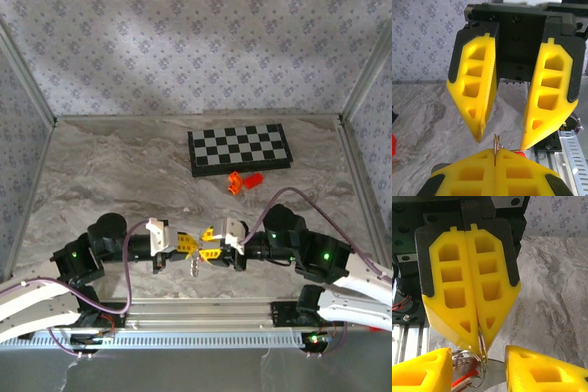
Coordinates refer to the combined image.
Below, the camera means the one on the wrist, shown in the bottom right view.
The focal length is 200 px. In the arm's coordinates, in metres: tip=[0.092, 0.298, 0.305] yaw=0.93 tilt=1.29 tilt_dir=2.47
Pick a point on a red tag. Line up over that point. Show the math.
Red tag: pixel (469, 375)
Spot straight below the gripper: (478, 357)
Gap right in the picture ≈ -0.002 m
Gap up in the picture ≈ 0.002 m
Picture right, in the arm's axes = (cos(yaw), sin(yaw)) = (cos(0.93), sin(0.93)) = (0.598, 0.802)
Picture up, in the arm's axes = (-sin(yaw), cos(yaw)) = (-0.802, 0.598)
Move = gap right × picture right + gap up × picture up = -0.002 × (0.598, 0.802) + 0.002 × (-0.802, 0.598) = (-0.003, 0.000) m
New position = tip + move = (0.092, 0.298) + (-0.003, 0.000) = (0.089, 0.298) m
Distance to move = √((-0.003)² + 0.000²) = 0.003 m
Already lined up (within 0.02 m)? 0.003 < 0.02, so yes
